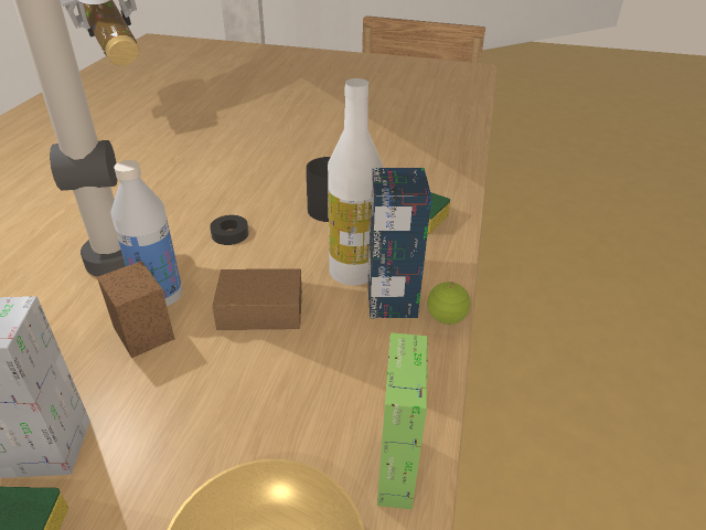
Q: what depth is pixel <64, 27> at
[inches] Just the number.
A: 27.4
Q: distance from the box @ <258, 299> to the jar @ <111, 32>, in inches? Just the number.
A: 24.2
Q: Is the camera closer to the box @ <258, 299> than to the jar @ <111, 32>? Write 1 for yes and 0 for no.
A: 1
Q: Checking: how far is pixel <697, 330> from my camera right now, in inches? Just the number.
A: 78.5
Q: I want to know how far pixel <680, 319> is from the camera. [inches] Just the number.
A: 80.2
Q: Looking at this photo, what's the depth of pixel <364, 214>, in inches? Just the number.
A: 31.5
